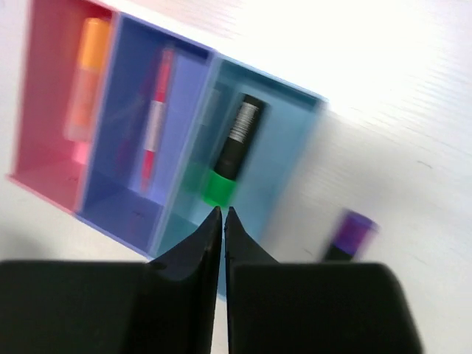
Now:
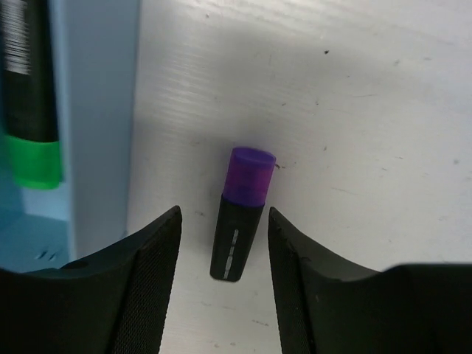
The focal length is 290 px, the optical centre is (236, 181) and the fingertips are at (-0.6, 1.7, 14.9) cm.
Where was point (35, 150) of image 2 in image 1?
[222, 182]
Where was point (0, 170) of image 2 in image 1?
[194, 190]
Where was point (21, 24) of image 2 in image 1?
[249, 117]
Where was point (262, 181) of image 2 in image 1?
[361, 236]
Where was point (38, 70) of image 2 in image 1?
[245, 141]
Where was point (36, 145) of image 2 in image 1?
[224, 180]
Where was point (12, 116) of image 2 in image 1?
[221, 161]
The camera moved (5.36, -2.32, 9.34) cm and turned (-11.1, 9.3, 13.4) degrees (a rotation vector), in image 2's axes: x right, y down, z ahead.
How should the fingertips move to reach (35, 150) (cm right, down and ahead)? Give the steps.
Match in image 1: (222, 182)
Lens distortion: small
With the camera's turn undone = (222, 182) rotated by (11.1, -9.3, -13.4) degrees = (168, 134)
Parallax in x = 168 − 35 = 133 px
Pixels from centre = 168 − 236 = -68 px
Depth = (focal length × move right − pixels from centre × move ahead) ÷ parallax = (290 × 5.36 − (-68) × 9.34) ÷ 133 = (1554.4 − (-635.12)) ÷ 133 = 2189.52 ÷ 133 = 16.5 cm
Right of the camera ≈ -11.7 cm
Down from the camera ≈ -1.8 cm
From the fingertips = (right, down, depth) − fingertips = (-11.7, -1.8, 16.5) − (-0.6, 1.7, 14.9) = (-11.1, -3.5, 1.6) cm
Is that point where the fingertips would close? no
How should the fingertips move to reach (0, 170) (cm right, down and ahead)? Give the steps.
Match in image 1: (194, 190)
Lens distortion: small
With the camera's turn undone = (194, 190) rotated by (11.1, -9.3, -13.4) degrees = (141, 149)
Parallax in x = 141 − 0 = 141 px
Pixels from centre = 141 − 236 = -95 px
Depth = (focal length × move right − pixels from centre × move ahead) ÷ parallax = (290 × 5.36 − (-95) × 9.34) ÷ 141 = (1554.4 − (-887.3)) ÷ 141 = 2441.7 ÷ 141 = 17.3 cm
Right of the camera ≈ -14.3 cm
Down from the camera ≈ -0.6 cm
From the fingertips = (right, down, depth) − fingertips = (-14.3, -0.6, 17.3) − (-0.6, 1.7, 14.9) = (-13.7, -2.3, 2.4) cm
Is that point where the fingertips would close? no
